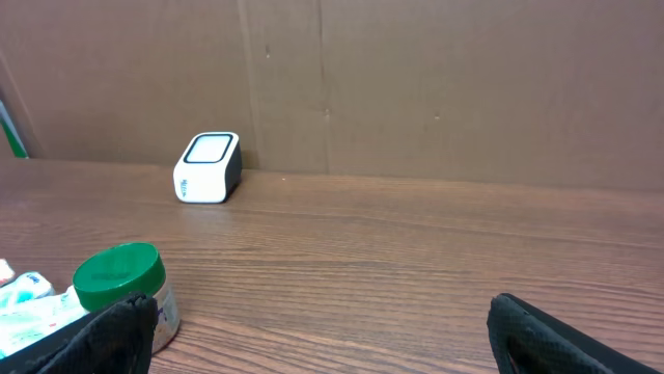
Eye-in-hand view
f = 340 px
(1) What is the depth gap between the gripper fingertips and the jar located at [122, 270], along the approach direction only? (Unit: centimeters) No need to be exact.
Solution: 15 cm
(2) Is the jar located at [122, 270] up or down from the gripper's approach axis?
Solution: down
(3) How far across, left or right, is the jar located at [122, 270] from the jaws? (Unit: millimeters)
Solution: 173 mm to the left
